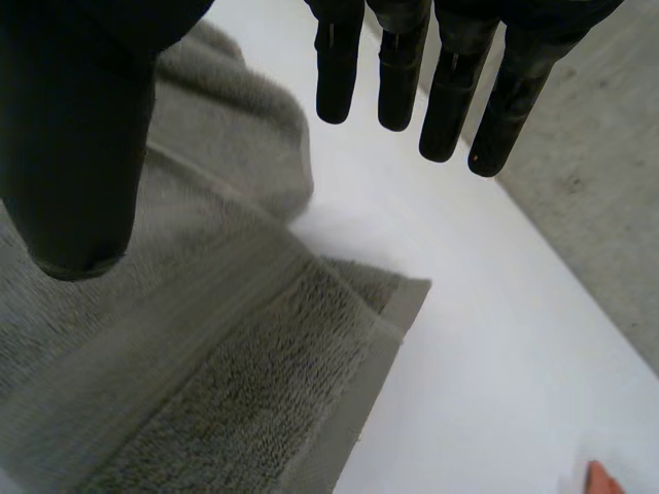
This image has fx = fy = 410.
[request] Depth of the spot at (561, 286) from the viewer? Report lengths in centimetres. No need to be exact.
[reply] 49 cm
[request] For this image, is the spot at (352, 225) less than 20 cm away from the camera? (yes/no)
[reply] no
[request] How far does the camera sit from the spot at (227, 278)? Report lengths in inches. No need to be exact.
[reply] 9 in
